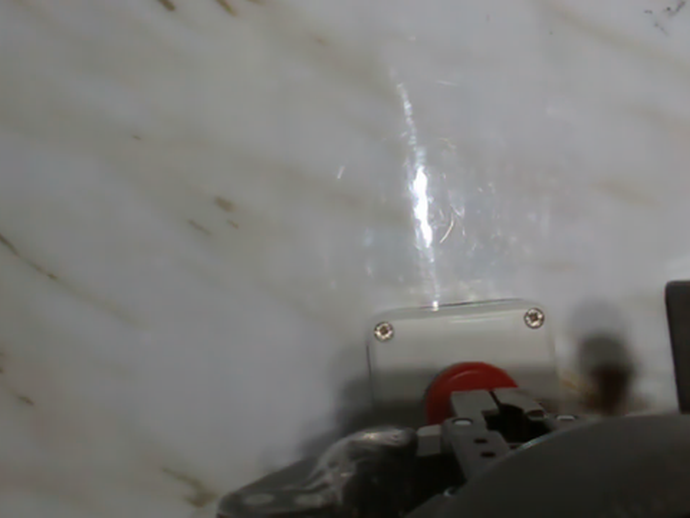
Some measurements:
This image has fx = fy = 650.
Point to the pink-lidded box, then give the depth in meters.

not in the image

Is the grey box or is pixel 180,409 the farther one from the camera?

pixel 180,409

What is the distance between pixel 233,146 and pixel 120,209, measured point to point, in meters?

0.065

